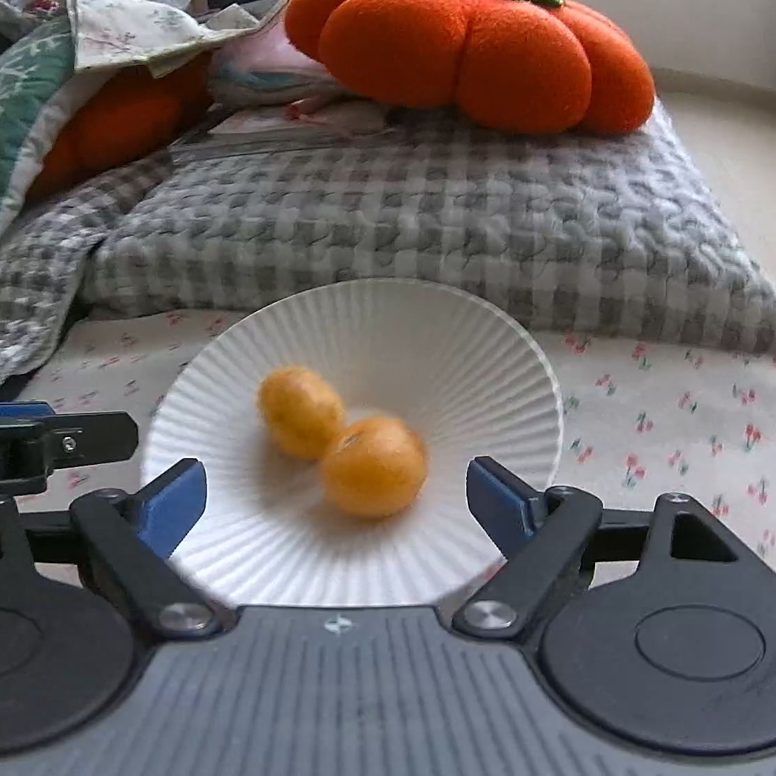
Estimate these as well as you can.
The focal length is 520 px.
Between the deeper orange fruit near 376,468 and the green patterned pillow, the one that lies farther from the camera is the green patterned pillow.
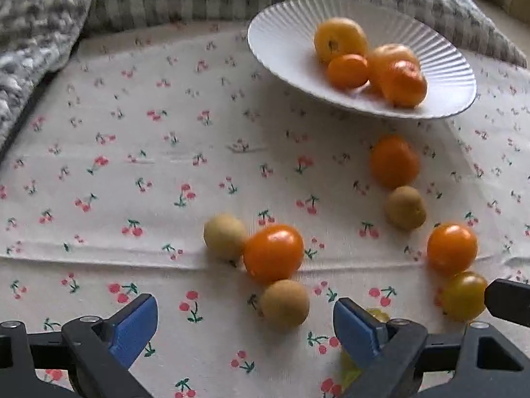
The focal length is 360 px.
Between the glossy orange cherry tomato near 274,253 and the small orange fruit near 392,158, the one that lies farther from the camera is the small orange fruit.
